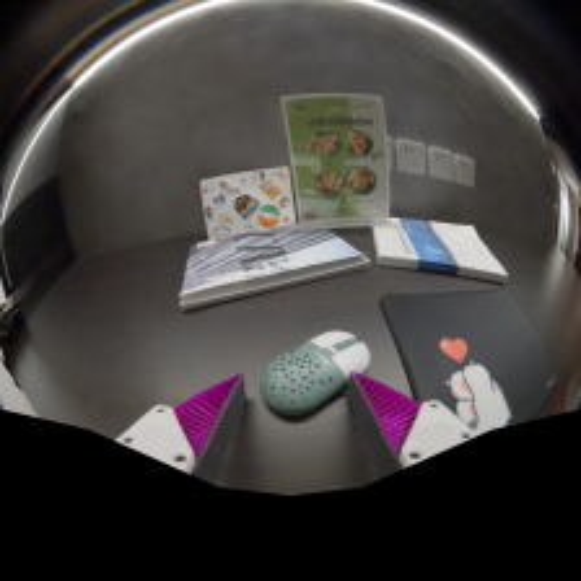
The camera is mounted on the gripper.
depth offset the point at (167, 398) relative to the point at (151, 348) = -2 inches
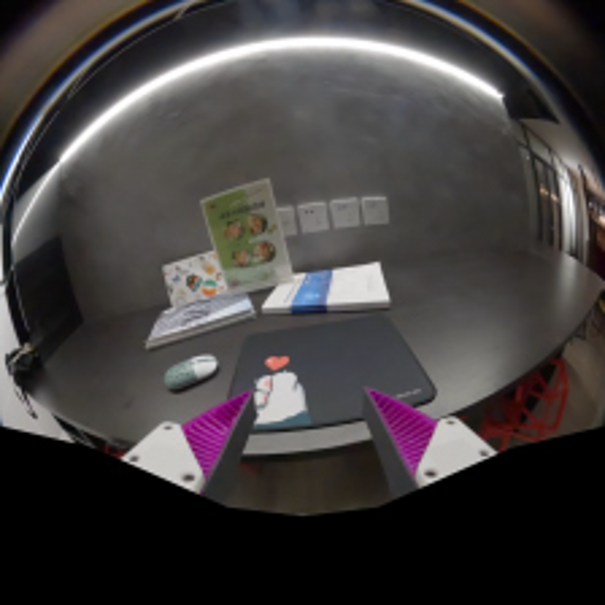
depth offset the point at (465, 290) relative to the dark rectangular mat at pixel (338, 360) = 6 inches
